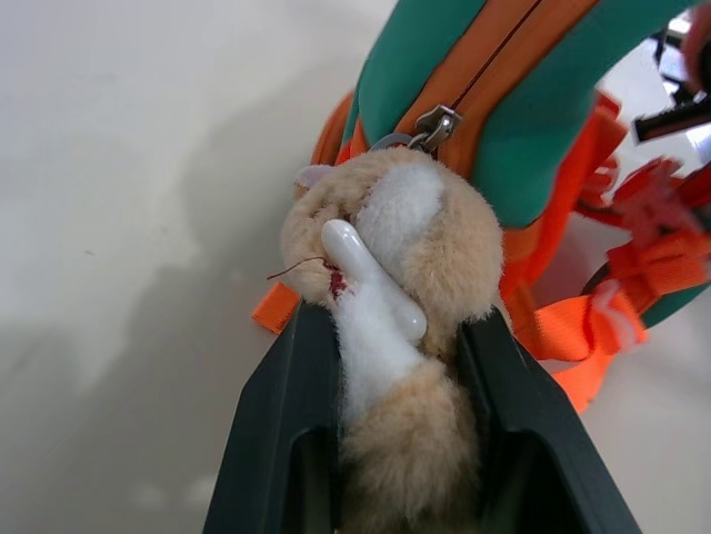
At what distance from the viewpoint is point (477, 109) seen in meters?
0.096

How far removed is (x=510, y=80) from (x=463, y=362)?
0.060 metres

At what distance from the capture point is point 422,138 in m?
0.100

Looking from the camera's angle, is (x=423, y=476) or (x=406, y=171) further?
(x=406, y=171)

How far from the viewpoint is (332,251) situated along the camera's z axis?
7.8 cm

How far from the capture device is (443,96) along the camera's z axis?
0.098 metres

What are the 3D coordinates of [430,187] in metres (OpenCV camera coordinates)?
(0.014, -0.015, 0.079)

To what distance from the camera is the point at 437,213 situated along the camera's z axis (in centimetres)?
7.7

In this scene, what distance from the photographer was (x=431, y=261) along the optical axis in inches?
2.84

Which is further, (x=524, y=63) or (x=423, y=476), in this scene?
(x=524, y=63)

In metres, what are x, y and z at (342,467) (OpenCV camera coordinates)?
(-0.002, 0.028, 0.061)

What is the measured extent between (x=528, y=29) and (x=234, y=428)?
3.37 inches

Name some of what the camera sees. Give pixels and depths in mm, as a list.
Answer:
- tan plush toy [401,256]: 75 mm

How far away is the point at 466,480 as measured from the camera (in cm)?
6.1

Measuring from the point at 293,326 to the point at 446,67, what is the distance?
6.5 centimetres

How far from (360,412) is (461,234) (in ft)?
0.110

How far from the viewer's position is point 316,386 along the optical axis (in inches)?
2.35
